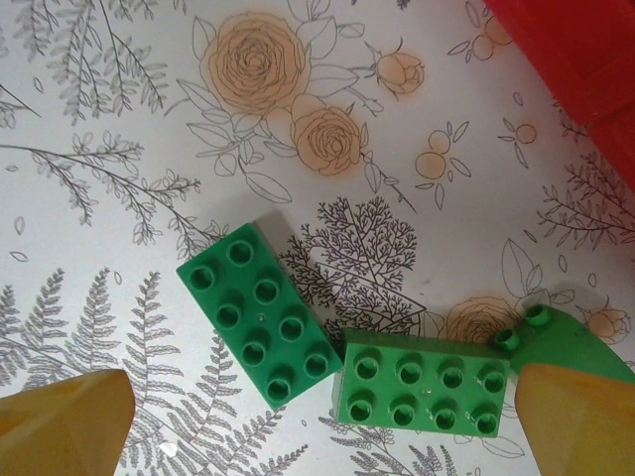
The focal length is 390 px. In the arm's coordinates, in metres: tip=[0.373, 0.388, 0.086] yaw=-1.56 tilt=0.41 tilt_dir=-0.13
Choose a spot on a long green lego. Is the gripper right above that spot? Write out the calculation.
Long green lego: at (550, 336)
Spot straight below the gripper: (315, 331)
Error right in the picture ≈ 0.090 m
Error up in the picture ≈ -0.006 m
Picture right, in the arm's axes = (cos(yaw), sin(yaw)) = (cos(-1.56), sin(-1.56)) = (0.011, -1.000)
Picture up, in the arm's axes = (-sin(yaw), cos(yaw)) = (1.000, 0.011)
Move = error right × picture right + error up × picture up = 0.090 × (0.011, -1.000) + (-0.006) × (1.000, 0.011) = (-0.005, -0.090) m
New position = tip + move = (0.373, 0.388) + (-0.005, -0.090) = (0.368, 0.298) m
Distance to move = √((-0.005)² + (-0.090)²) = 0.090 m
Lined up (within 0.02 m)? 0.090 ≥ 0.02, so no
